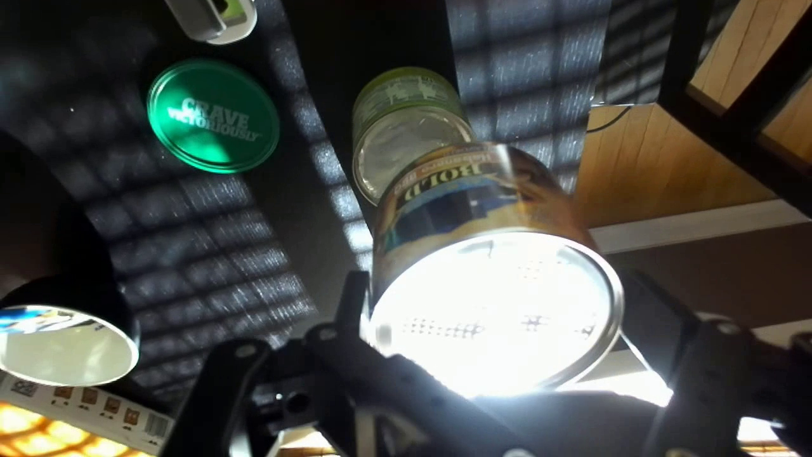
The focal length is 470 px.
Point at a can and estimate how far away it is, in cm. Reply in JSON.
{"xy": [410, 121], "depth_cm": 29.8}
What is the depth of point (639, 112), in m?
1.272
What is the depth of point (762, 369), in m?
0.110
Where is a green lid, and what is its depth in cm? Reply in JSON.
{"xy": [212, 115], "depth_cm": 32.9}
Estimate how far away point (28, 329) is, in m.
0.366
